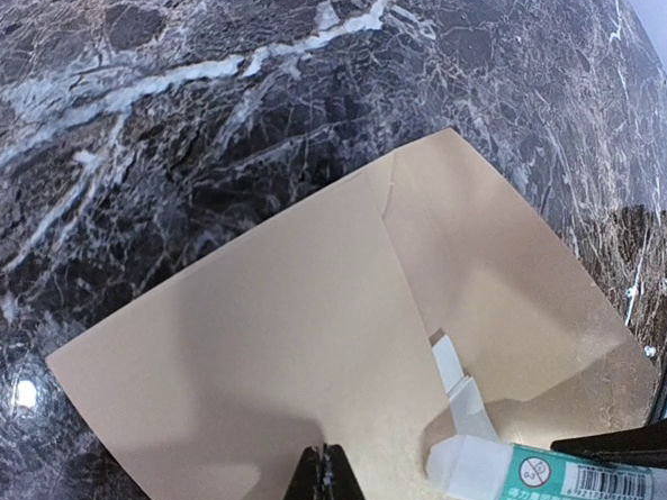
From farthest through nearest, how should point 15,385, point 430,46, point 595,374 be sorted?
point 430,46, point 595,374, point 15,385

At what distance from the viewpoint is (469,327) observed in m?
0.115

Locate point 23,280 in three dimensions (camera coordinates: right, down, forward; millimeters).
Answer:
(-70, 7, 68)

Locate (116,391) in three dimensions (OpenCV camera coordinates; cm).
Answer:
(-4.8, 3.2, 7.3)

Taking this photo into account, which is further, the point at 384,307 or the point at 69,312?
the point at 384,307

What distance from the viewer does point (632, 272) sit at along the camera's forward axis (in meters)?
0.195

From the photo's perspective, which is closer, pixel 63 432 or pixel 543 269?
pixel 63 432

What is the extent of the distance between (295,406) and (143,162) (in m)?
0.070

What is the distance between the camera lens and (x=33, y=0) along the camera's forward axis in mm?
68

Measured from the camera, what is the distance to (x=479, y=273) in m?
0.112

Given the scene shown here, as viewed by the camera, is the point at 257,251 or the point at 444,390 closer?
the point at 257,251

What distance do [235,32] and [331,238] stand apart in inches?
2.54

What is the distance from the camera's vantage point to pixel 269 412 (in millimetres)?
87

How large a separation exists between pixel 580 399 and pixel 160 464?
13.0cm

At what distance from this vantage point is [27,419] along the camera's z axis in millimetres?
64

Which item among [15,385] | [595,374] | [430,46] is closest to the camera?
[15,385]

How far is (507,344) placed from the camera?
11.2 cm

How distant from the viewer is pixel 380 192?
0.108 meters

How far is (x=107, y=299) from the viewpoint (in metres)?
0.077

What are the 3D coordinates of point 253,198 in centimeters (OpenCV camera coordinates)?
(-2.0, -1.3, 9.4)

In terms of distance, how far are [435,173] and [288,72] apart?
52mm

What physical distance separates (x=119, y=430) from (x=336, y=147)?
0.092 meters
